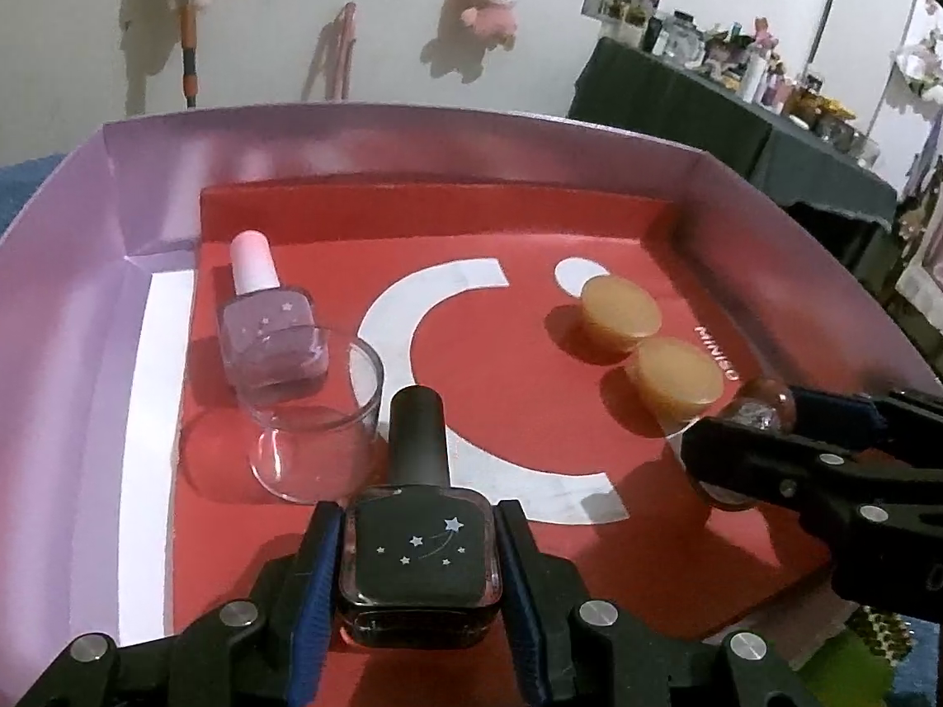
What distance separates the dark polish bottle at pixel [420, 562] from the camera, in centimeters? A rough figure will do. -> 10
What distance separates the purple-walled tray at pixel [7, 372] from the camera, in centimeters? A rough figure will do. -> 10
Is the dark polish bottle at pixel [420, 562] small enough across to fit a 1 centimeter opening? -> No
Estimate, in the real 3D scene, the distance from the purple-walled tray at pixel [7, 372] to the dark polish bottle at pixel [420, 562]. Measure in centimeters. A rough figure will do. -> 11
